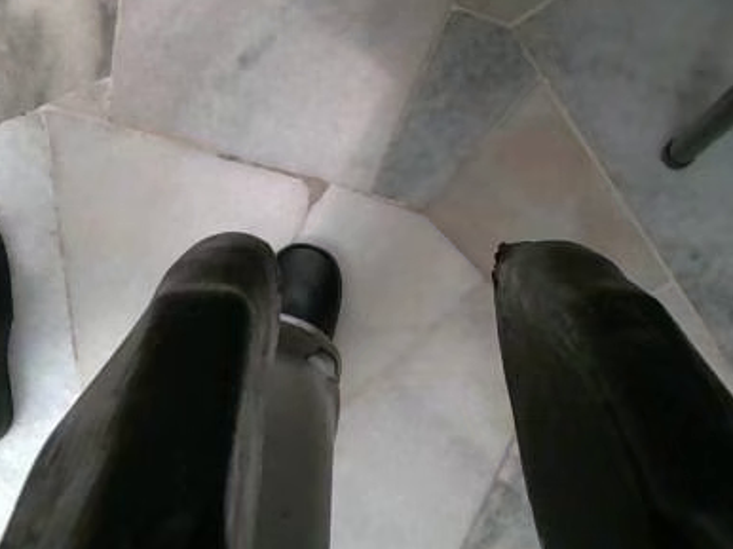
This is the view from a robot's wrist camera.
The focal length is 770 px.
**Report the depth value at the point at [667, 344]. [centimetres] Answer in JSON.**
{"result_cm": 7.1}

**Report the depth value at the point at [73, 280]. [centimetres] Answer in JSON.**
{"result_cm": 64.2}

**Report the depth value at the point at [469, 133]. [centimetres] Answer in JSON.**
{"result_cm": 64.3}

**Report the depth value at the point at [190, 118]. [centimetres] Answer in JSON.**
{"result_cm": 63.4}

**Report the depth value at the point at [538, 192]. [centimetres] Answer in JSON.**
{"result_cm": 64.9}

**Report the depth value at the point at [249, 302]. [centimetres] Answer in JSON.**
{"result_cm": 7.6}

